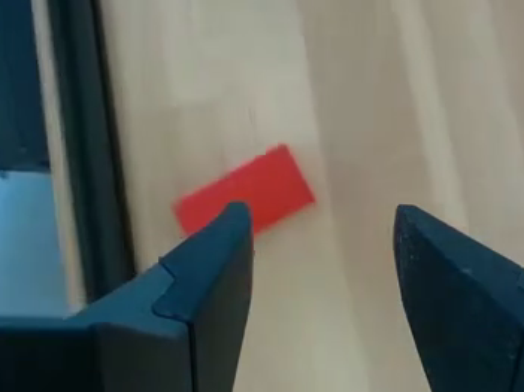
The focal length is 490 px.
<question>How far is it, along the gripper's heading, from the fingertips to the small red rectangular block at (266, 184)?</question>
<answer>About 4.2in along the axis.</answer>
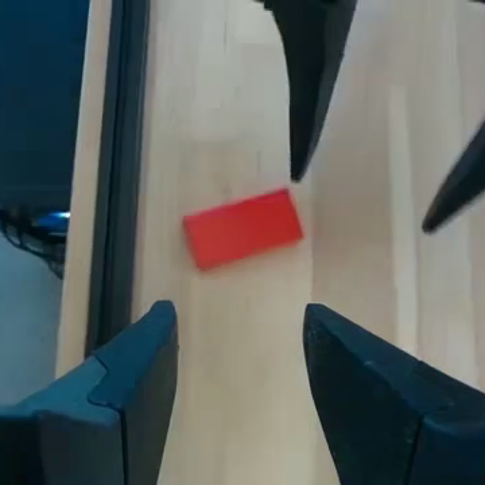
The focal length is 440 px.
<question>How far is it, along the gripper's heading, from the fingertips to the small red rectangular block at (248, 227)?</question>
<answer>About 5.0in along the axis.</answer>
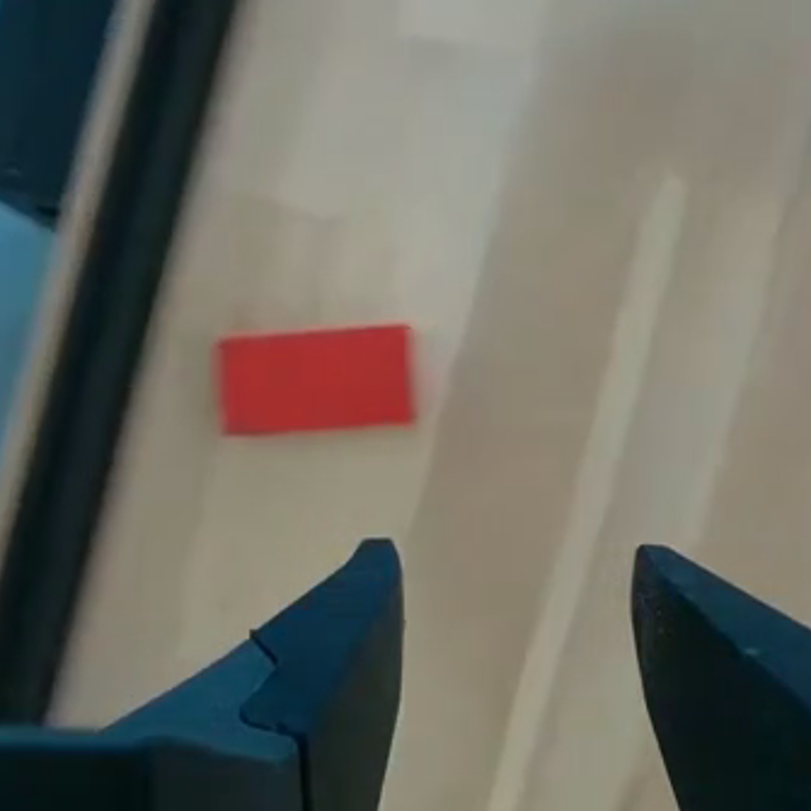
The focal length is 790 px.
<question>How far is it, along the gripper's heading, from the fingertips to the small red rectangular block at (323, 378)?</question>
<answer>About 5.5in along the axis.</answer>
